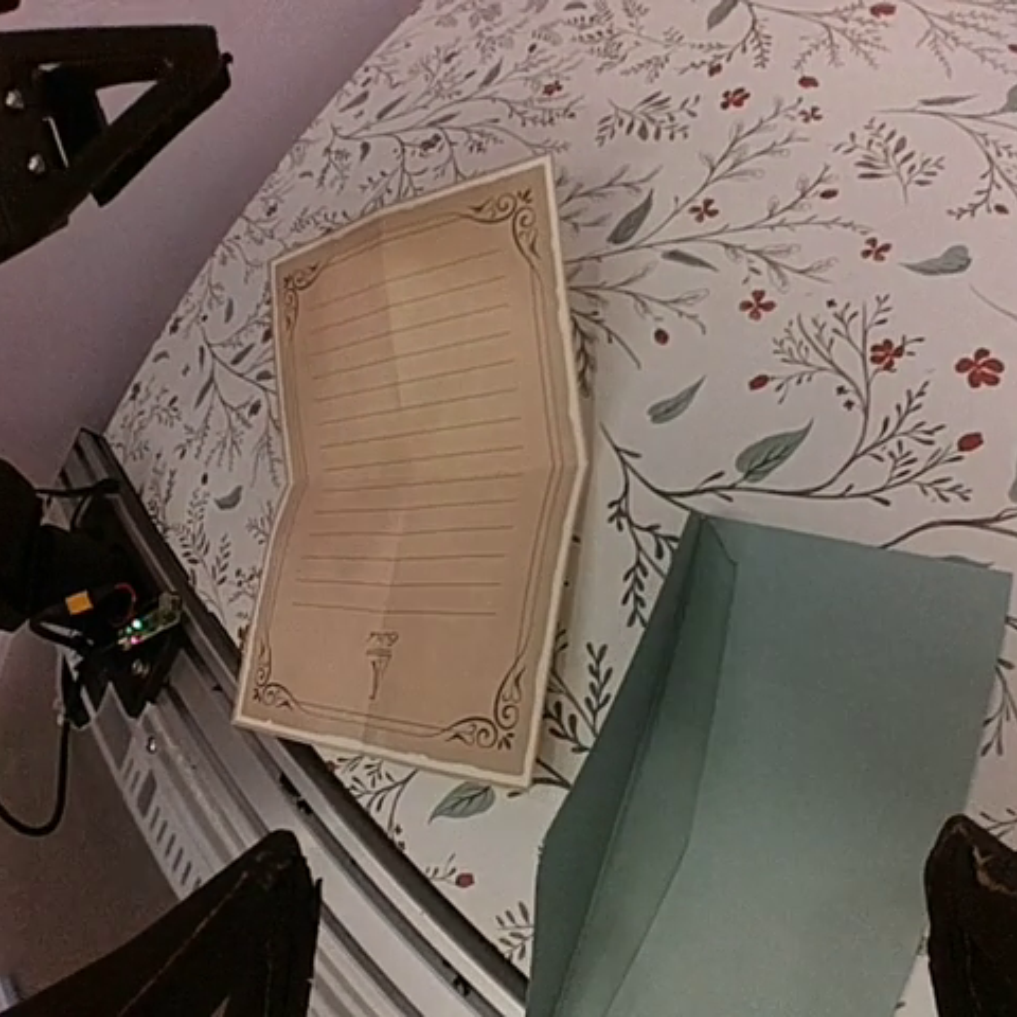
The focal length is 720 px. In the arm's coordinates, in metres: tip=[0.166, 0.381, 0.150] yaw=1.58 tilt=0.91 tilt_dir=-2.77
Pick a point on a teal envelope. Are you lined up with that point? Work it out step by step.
Teal envelope: pixel (778, 768)
Spot straight below the gripper: (800, 815)
Gap right in the image ~ -0.007 m
Gap up in the image ~ 0.017 m
Image right, in the arm's axes = (cos(yaw), sin(yaw)) = (cos(1.58), sin(1.58)) = (-0.009, 1.000)
Image up, in the arm's axes = (-sin(yaw), cos(yaw)) = (-1.000, -0.009)
Move = gap right * image right + gap up * image up = -0.007 * (-0.009, 1.000) + 0.017 * (-1.000, -0.009) = (-0.017, -0.007) m
Target = tip + move = (0.166, 0.381) + (-0.017, -0.007) = (0.149, 0.374) m
Distance to move = sqrt((-0.017)**2 + (-0.007)**2) = 0.018 m
Lined up (within 0.02 m)? 0.018 < 0.02, so yes
